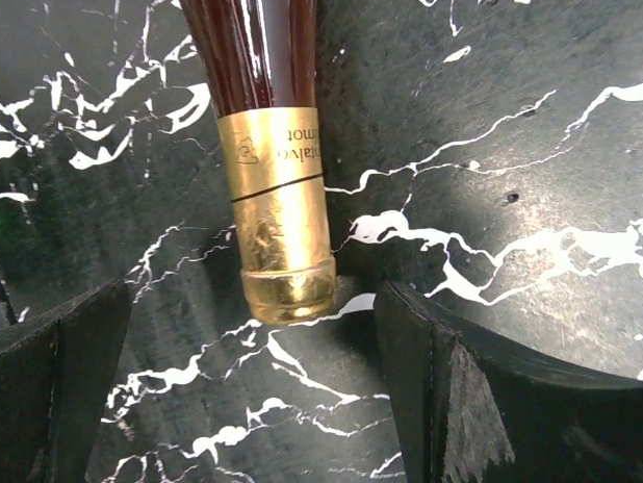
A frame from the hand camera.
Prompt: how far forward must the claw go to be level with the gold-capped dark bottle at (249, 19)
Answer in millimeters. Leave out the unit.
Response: 37

